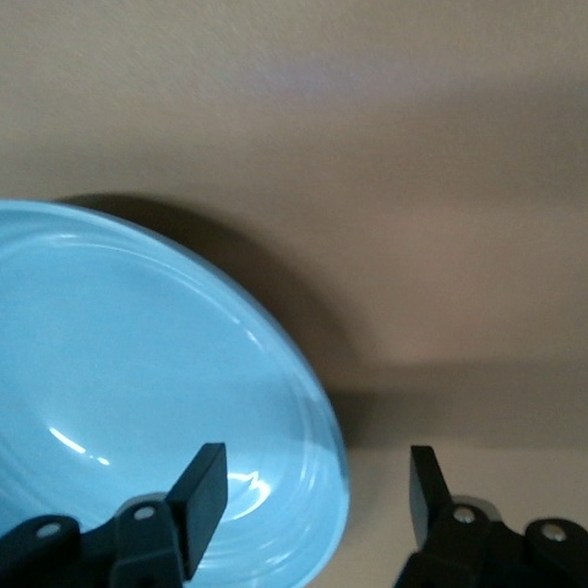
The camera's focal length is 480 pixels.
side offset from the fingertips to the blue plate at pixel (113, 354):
left: 8 cm
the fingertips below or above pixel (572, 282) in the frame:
below
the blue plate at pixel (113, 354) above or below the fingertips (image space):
above
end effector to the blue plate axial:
3 cm
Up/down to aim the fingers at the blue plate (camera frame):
up
